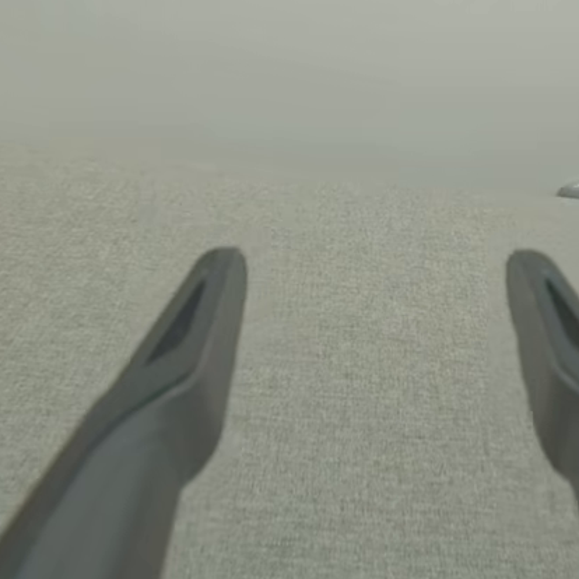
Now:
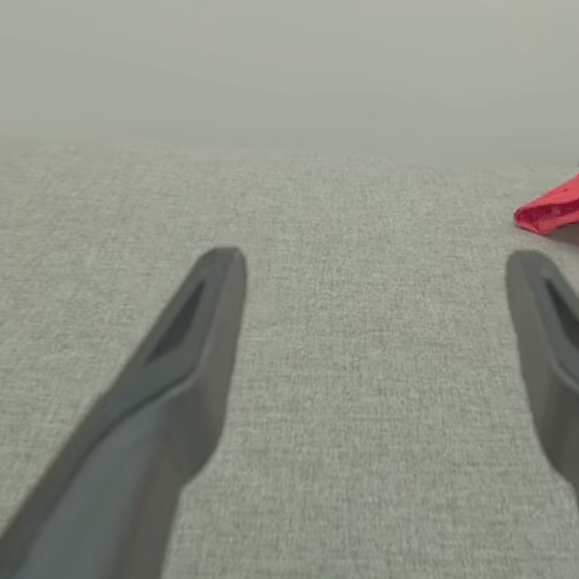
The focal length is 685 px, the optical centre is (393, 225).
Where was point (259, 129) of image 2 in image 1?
[258, 146]
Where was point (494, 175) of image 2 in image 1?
[466, 199]
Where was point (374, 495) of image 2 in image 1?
[335, 457]
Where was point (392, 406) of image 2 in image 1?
[356, 388]
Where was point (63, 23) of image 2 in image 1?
[81, 38]
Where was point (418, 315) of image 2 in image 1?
[386, 315]
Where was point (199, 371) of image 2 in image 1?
on the gripper
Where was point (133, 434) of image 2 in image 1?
on the gripper
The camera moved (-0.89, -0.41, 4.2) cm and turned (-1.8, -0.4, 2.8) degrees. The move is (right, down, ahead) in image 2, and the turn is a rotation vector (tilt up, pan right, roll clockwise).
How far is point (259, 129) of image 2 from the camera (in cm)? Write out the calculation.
Same point in image 1: (258, 146)
Lens distortion: small
With the camera's turn undone = (258, 146) rotated by (1.8, 0.4, -2.8) degrees = (258, 131)
Shift in y = 131 − 129 = 2 px, too small to triangulate
Depth ≈ 68.1 cm
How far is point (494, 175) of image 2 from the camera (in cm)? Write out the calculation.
Same point in image 1: (466, 199)
Lens distortion: small
With the camera's turn undone = (466, 199) rotated by (1.8, 0.4, -2.8) degrees = (469, 174)
Shift in x = 469 − 494 = -25 px
Pixels from centre = 469 − 393 = 76 px
Depth = (focal length × move right − pixels from centre × move ahead) ÷ shift = (685 × (-0.89) − 76 × 4.2) ÷ (-25) = (-609.65 − 319.2) ÷ (-25) = -928.85 ÷ (-25) = 37.2 cm
